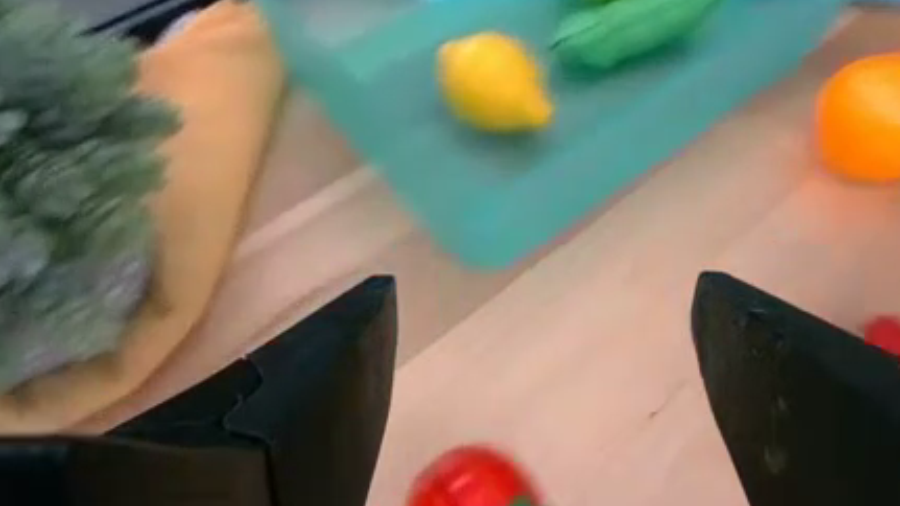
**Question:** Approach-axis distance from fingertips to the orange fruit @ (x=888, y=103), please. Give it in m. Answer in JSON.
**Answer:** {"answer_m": 0.188}

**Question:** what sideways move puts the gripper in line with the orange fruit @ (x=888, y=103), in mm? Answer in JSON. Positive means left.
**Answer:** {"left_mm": -169}

